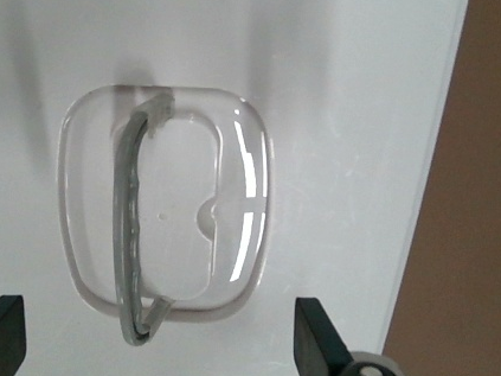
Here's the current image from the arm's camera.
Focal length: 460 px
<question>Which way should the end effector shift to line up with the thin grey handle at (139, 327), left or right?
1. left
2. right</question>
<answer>1. left</answer>
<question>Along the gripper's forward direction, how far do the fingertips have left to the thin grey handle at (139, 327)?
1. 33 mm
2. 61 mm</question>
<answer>2. 61 mm</answer>
